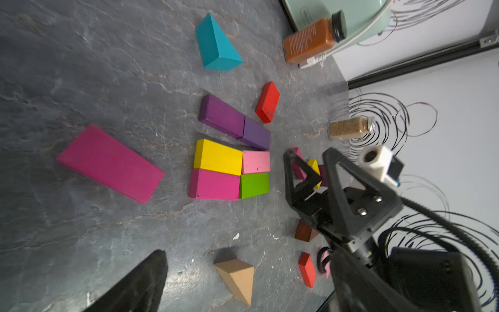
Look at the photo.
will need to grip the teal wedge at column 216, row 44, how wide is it about 3.5 cm
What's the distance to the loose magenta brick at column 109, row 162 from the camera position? about 12.4 cm
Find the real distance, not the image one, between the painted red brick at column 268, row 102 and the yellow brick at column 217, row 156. about 13.3 cm
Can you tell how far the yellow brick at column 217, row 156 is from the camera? about 19.7 cm
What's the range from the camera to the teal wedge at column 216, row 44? about 18.6 cm
